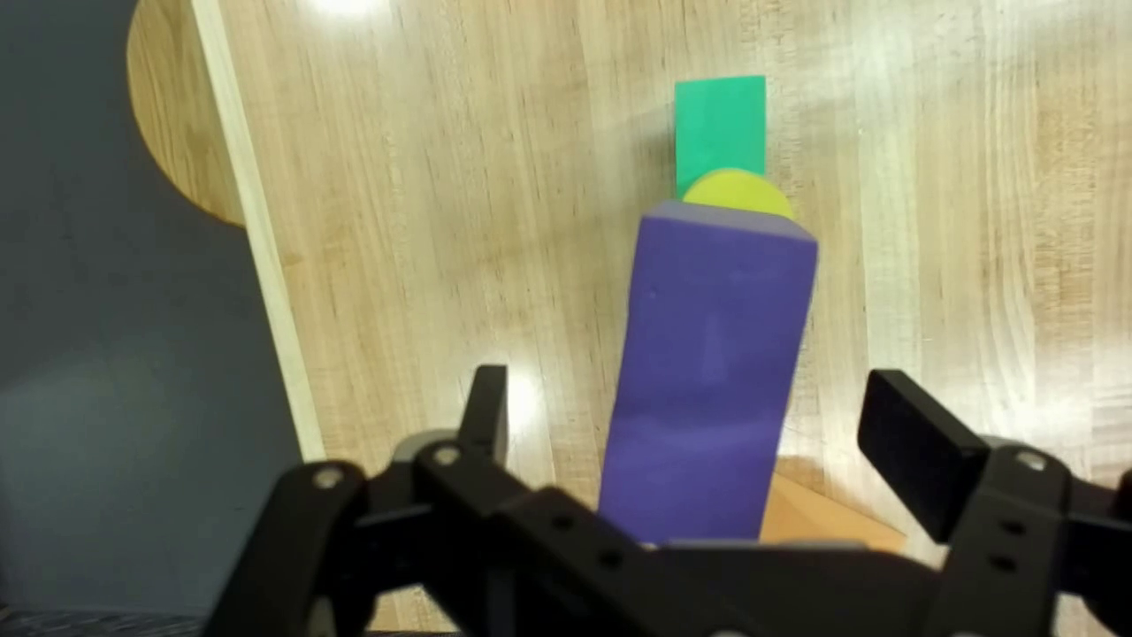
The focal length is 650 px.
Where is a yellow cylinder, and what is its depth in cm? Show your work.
Position in the image: (738, 192)
Edges: (693, 182), (787, 197)
Apparent span = √((787 − 693)² + (197 − 182)²) = 95 px
Actual span ≈ 2.9 cm
Depth = focal length × actual span / apparent span = 650 × 2.9 / 95 = 19.8 cm
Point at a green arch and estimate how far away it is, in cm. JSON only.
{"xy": [722, 125], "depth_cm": 27.1}
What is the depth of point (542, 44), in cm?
35.2
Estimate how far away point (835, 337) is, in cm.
35.6
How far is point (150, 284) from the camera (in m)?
1.696
